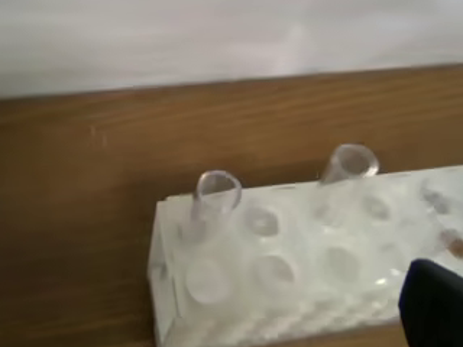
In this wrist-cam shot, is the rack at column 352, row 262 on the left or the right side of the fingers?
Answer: Hmm, right.
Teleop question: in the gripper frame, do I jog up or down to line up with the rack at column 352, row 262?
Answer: It's down in the gripper's frame.
